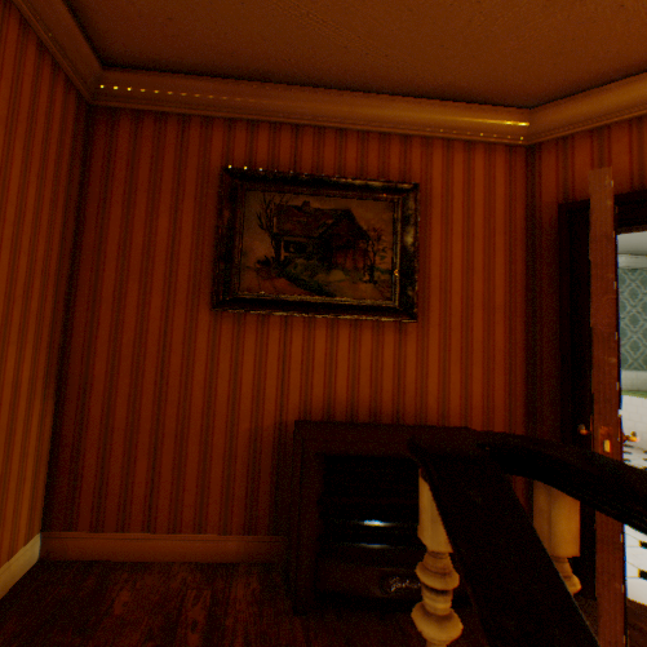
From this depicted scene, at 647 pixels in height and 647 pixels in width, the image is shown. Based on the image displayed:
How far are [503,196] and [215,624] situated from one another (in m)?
3.23

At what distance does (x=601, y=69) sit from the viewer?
2588 mm

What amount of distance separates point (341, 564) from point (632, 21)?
129 inches

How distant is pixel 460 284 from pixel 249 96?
2.00m

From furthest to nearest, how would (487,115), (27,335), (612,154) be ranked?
(487,115), (612,154), (27,335)

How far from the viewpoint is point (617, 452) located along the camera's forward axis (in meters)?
1.79

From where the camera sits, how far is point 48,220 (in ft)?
7.43

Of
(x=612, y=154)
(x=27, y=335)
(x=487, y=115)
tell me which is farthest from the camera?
(x=487, y=115)

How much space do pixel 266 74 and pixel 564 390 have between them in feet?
9.34

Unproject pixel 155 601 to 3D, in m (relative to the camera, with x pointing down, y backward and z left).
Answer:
(1.49, -2.28, 0.91)

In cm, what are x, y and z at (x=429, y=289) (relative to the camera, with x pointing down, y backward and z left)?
(-25, -300, -74)

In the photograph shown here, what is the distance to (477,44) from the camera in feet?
7.76

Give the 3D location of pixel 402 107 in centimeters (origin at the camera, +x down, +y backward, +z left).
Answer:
(-155, -290, -56)

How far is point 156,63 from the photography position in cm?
254

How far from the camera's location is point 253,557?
2.76 metres

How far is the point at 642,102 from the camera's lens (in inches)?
105

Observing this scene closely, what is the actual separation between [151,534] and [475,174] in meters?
3.33

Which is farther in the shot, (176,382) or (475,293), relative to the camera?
(475,293)

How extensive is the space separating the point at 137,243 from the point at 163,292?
0.38 m

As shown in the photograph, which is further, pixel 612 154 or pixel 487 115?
pixel 487 115

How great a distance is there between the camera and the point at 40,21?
1912 millimetres

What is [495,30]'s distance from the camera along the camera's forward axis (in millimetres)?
2254
